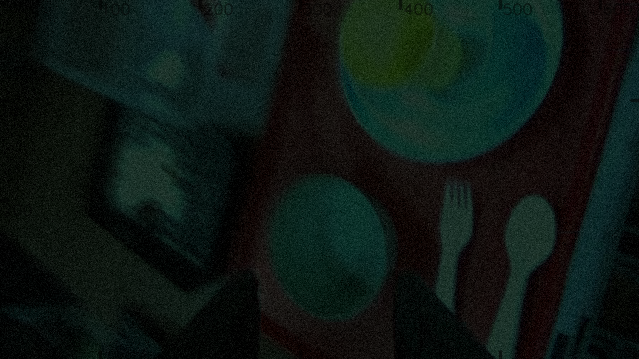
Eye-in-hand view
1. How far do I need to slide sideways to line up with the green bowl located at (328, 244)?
Right 0.2 cm
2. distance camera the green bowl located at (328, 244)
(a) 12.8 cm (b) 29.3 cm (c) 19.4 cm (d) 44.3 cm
d
